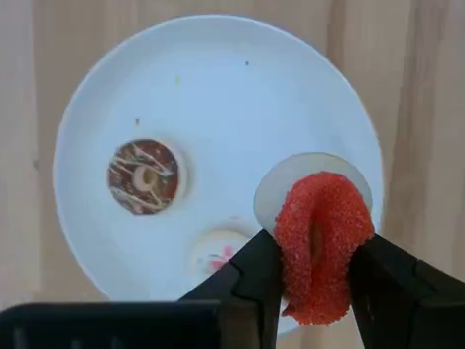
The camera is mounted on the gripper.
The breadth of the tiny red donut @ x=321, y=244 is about 2 cm.
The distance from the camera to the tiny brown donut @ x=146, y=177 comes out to 19 cm.
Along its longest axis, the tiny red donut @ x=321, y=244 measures 5 cm.
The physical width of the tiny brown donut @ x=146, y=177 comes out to 4 cm.
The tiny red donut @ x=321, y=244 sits 9 cm from the camera.
